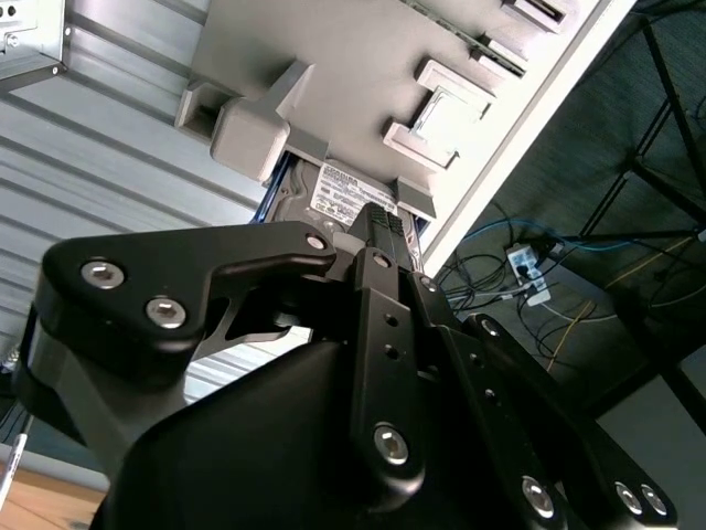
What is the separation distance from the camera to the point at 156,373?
67 mm

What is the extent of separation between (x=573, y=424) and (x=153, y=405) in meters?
0.08

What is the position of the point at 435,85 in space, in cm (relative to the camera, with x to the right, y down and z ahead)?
(5.7, -12.2, 29.8)

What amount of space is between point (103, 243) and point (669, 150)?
1.39m

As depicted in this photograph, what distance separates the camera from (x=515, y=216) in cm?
125.9

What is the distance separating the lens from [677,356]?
59.54 inches

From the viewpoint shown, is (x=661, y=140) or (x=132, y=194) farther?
(x=661, y=140)

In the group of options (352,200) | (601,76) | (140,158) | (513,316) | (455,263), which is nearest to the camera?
(352,200)

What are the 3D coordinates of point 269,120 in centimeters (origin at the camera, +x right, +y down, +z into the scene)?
(-3.6, -6.3, 19.3)

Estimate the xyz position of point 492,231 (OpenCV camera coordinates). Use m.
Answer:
(0.419, -0.093, 1.293)

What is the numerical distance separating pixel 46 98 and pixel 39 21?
5.9cm

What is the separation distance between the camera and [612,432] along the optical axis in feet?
5.33

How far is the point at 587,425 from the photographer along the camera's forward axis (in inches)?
3.71

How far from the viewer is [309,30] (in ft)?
0.96

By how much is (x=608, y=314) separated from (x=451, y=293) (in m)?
0.53

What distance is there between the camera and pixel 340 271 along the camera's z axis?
0.12 m

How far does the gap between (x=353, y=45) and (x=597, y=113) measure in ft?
3.39

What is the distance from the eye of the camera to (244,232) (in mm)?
100

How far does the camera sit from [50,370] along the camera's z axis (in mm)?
73

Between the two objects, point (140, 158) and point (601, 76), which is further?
point (601, 76)

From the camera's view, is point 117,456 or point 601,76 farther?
point 601,76

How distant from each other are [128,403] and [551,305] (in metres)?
1.53

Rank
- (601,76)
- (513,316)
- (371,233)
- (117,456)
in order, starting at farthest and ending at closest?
(513,316) → (601,76) → (371,233) → (117,456)
